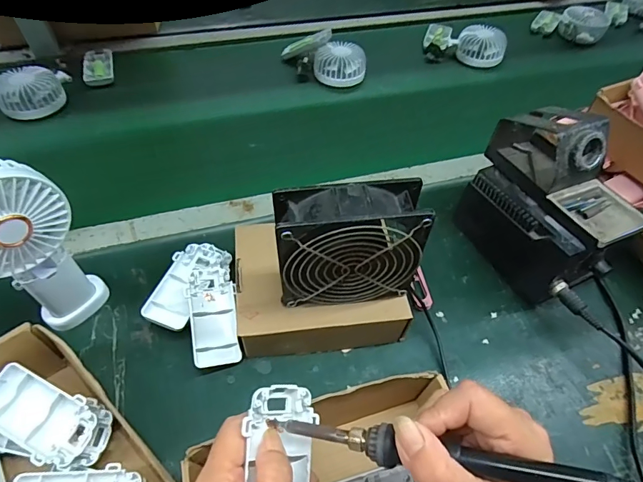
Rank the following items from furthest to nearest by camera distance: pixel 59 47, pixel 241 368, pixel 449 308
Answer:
pixel 59 47
pixel 449 308
pixel 241 368

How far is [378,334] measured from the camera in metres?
0.410

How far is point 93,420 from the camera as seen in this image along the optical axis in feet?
1.075

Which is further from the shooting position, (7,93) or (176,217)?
(7,93)

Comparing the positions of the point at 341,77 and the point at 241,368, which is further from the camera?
the point at 341,77

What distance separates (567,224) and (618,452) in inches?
8.31

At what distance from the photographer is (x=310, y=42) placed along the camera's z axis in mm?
722

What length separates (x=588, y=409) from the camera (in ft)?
1.294

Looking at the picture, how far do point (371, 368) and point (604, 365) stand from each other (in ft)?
0.780

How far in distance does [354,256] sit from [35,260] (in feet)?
0.856

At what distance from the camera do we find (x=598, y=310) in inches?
18.39

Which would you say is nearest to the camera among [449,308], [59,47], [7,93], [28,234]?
[28,234]

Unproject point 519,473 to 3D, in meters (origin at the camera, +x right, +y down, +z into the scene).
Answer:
(0.101, 0.119, 0.211)

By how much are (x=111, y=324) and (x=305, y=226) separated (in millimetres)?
254

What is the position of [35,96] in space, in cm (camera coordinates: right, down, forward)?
(-41.7, -21.0, 59.3)

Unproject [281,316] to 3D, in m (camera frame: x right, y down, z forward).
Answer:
(-0.037, 0.071, 0.383)

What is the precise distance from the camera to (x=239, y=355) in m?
0.398

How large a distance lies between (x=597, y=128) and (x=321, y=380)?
0.360 m

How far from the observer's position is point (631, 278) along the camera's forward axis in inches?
19.30

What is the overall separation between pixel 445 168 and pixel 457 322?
245 mm

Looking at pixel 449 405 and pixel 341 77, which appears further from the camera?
pixel 341 77

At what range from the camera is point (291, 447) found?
0.275 metres

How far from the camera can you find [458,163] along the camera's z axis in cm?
60.2
